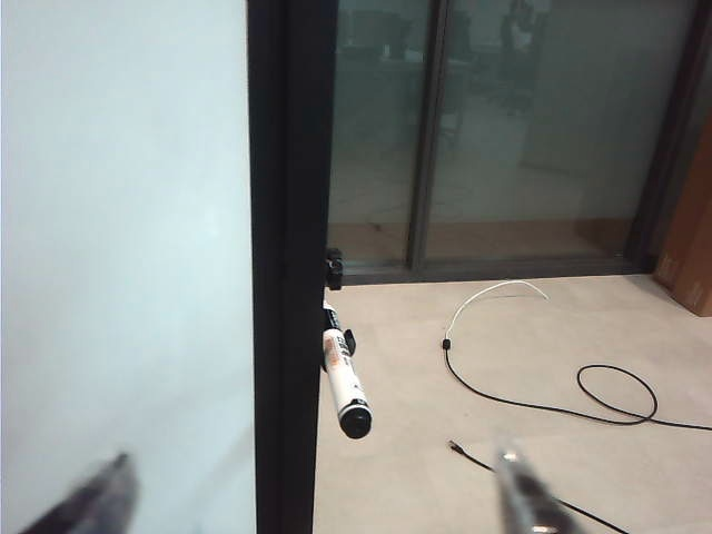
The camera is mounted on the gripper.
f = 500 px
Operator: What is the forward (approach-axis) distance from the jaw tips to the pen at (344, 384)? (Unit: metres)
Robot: 0.120 m
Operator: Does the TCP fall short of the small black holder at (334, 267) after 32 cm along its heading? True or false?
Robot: false
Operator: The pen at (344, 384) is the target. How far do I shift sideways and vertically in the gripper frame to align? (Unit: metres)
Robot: left 0.003 m, down 0.099 m
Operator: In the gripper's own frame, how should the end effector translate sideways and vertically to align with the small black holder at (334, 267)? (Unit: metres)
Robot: left 0.009 m, down 0.059 m
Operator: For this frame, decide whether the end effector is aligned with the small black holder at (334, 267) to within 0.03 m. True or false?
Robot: false
